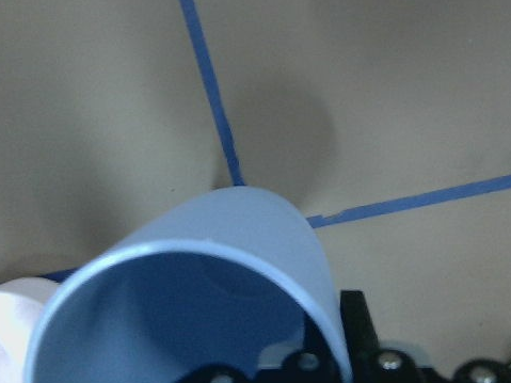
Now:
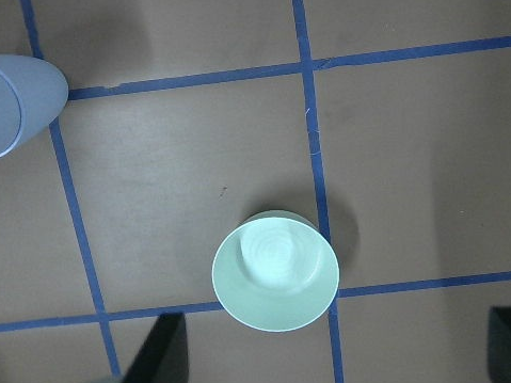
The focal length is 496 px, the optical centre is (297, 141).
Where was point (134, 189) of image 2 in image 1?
hidden
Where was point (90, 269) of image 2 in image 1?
out of view
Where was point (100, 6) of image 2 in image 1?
[316, 122]
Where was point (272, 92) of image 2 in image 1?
out of view
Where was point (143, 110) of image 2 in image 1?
[372, 240]
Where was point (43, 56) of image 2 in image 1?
[247, 187]
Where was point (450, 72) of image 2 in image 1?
out of view
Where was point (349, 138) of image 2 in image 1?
out of view
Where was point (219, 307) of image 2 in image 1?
out of view
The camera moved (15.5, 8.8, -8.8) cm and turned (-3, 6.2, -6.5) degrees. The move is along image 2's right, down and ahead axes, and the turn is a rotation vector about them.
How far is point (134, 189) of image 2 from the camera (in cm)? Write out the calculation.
In image 1: hidden, so can't triangulate
Depth by eye ≈ 49.2 cm
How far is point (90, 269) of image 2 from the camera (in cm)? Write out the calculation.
In image 1: out of view, so can't triangulate
Depth by eye ≈ 51.6 cm
